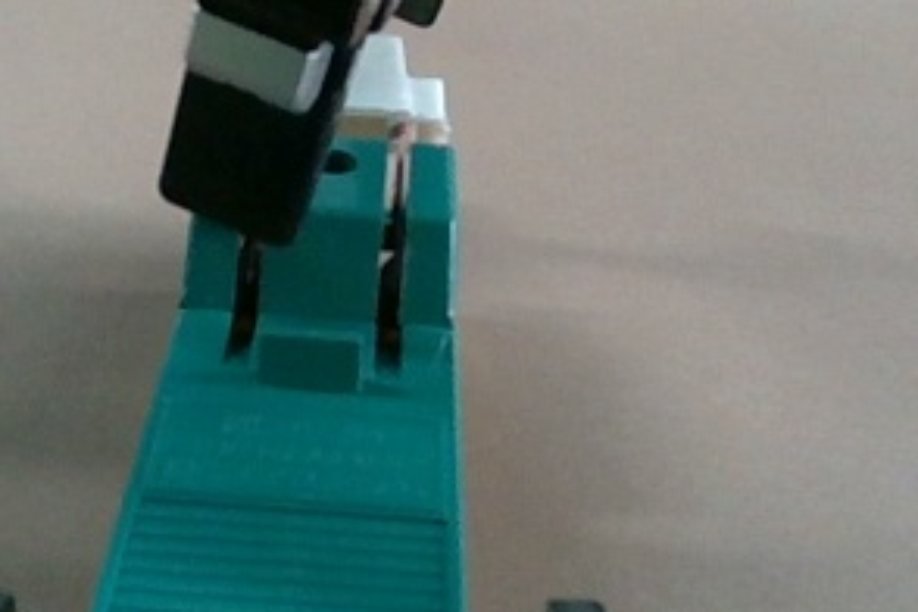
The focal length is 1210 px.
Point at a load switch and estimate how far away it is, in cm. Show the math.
Location: (276, 516)
Endpoints: (142, 431), (459, 451)
Apparent size = sqrt((459 - 142)^2 + (451 - 431)^2) = 318 px
True size ≈ 4.2 cm
Distance from the camera = focal length * true size / apparent size = 1210 * 4.2 / 318 = 16.0 cm
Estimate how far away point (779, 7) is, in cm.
44.0
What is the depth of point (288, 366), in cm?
17.2
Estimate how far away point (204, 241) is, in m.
0.185
